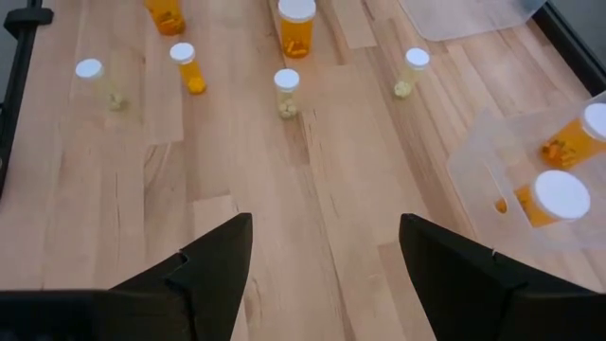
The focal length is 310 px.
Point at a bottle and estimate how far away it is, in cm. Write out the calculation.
Location: (182, 51)
Edge pixels: (178, 44), (202, 92)
Apparent size = √((202 - 178)² + (92 - 44)²) = 54 px
Physical size ≈ 6.3 cm
Distance from the camera = focal length × physical size / apparent size = 310 × 6.3 / 54 = 36.2 cm
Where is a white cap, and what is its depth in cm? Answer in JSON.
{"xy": [561, 193], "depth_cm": 26.6}
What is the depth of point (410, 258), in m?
0.098
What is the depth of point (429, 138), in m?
0.370
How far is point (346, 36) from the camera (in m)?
0.440
